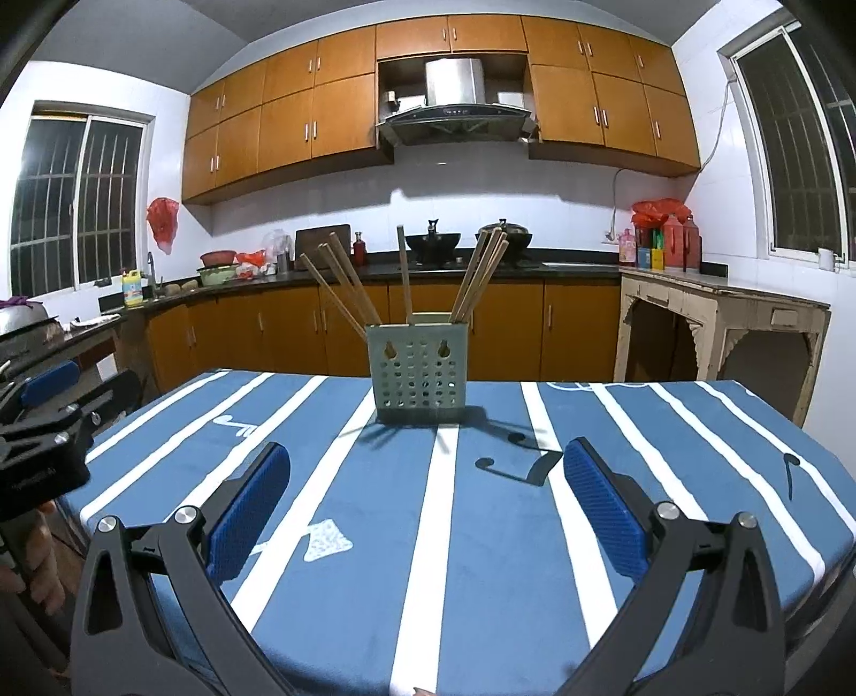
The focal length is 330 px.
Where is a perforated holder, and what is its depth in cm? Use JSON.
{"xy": [417, 361], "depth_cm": 43.9}
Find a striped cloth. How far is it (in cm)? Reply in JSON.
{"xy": [399, 566], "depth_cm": 22.9}
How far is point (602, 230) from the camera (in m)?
1.903
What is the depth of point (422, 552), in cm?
24.4
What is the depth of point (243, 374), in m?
0.662
